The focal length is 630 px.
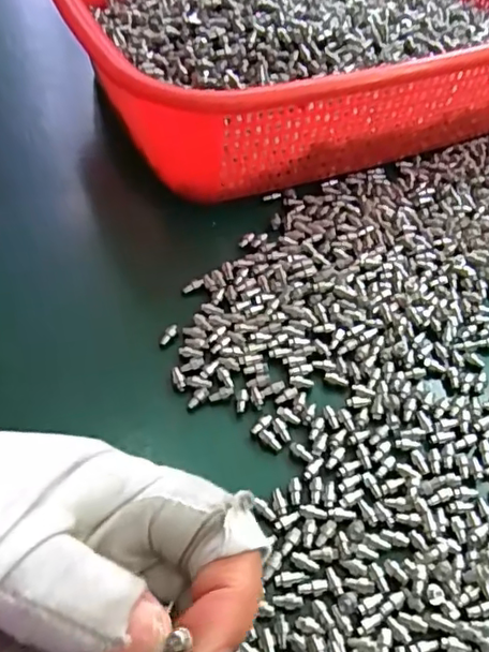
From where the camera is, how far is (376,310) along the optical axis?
277 millimetres

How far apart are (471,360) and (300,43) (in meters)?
0.19

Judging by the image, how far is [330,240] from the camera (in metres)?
0.30

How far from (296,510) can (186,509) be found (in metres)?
0.07

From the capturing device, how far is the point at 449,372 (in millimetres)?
259

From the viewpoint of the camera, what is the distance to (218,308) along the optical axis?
0.28 m

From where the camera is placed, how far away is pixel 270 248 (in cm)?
29.9

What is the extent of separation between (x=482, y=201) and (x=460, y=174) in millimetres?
20

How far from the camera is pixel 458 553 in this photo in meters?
0.21

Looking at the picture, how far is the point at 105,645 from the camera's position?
0.13 metres

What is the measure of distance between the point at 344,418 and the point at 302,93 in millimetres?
134

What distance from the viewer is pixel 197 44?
0.33 meters

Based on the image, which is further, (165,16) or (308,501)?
(165,16)

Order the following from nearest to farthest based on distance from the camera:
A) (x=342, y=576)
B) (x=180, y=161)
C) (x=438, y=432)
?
(x=342, y=576) → (x=438, y=432) → (x=180, y=161)

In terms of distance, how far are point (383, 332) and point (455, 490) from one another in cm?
7.4

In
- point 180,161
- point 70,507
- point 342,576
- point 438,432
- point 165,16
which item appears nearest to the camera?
point 70,507

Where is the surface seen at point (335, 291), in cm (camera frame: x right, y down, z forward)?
(4.1, -1.5, 27.9)

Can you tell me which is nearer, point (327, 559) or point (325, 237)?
point (327, 559)

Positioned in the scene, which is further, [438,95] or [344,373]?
[438,95]

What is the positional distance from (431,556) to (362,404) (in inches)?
2.48

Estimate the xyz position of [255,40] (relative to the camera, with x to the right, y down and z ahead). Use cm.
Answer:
(0.6, -14.6, 32.8)

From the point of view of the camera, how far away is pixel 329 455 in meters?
0.23

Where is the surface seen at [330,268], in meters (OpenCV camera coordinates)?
(0.040, -0.026, 0.290)
